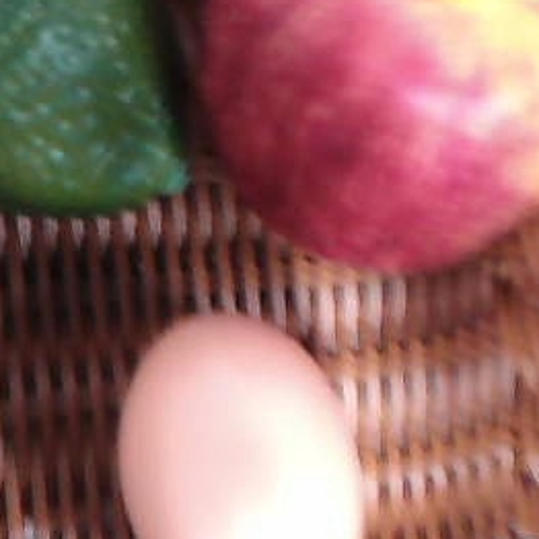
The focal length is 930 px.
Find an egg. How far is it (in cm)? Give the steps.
Pixel: (241, 478)
Edges: (120, 481), (361, 481)
Size in the image = 361 − 120 = 241 px
Actual size ≈ 4.3 cm
Distance = focal length × actual size ÷ size in the image = 930 × 4.3 ÷ 241 = 16.6 cm
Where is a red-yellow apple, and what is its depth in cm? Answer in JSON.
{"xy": [422, 19], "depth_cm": 13.2}
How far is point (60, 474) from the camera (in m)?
0.192
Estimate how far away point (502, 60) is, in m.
0.134
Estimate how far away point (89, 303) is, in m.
0.195
